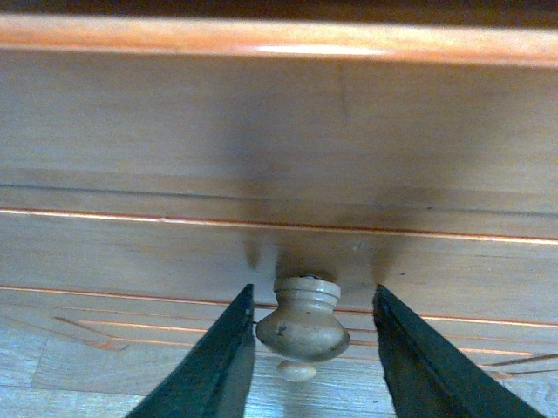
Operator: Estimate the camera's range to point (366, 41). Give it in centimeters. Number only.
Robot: 4.2
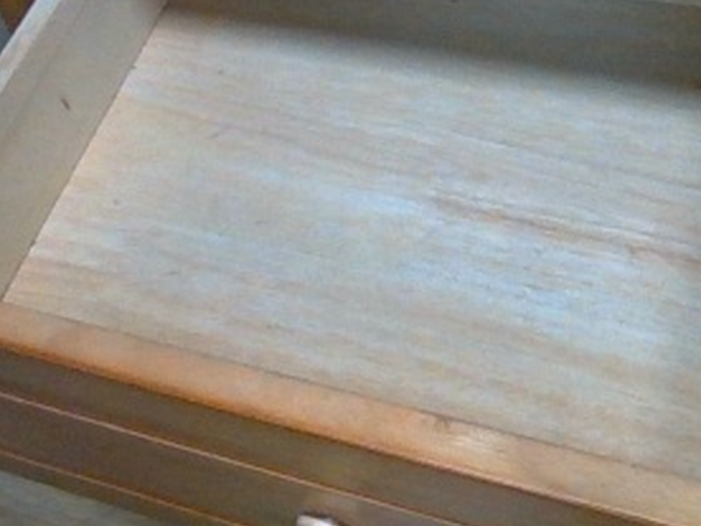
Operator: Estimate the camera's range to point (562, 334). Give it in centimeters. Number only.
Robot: 37.9
